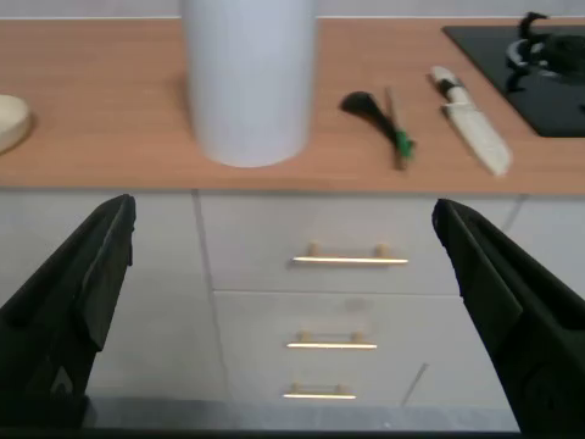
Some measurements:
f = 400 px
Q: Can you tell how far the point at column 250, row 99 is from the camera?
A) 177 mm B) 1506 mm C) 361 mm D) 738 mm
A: C
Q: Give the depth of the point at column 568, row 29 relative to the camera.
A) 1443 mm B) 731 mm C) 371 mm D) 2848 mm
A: B
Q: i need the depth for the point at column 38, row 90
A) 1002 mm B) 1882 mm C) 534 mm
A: C
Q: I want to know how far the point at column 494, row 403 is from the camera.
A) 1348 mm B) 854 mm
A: B
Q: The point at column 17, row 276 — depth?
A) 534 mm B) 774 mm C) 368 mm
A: A
